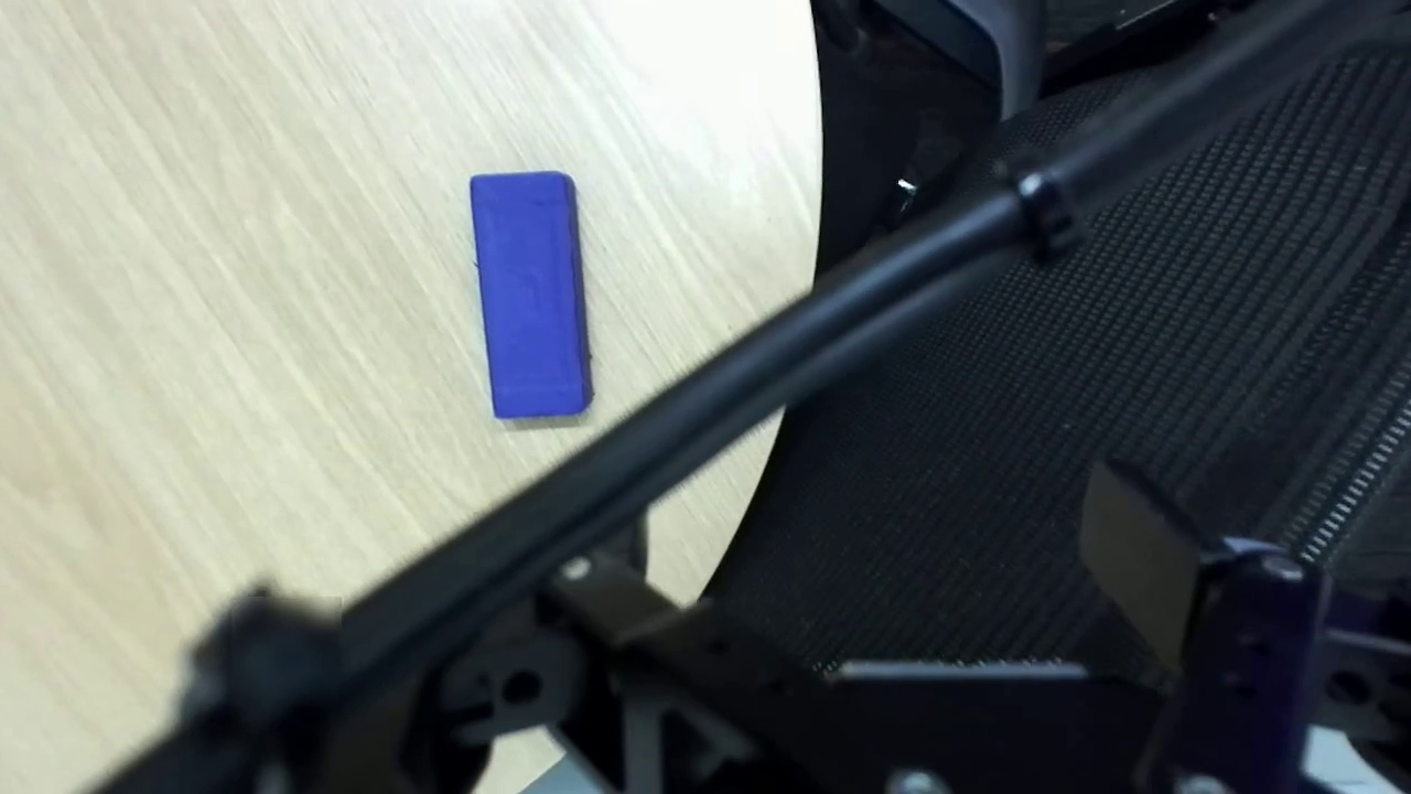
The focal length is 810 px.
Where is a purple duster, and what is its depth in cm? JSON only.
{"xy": [531, 294], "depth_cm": 41.5}
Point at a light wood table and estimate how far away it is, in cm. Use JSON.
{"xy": [275, 332], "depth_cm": 43.8}
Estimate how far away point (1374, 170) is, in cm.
28.8
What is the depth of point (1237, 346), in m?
0.307
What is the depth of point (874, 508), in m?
0.414
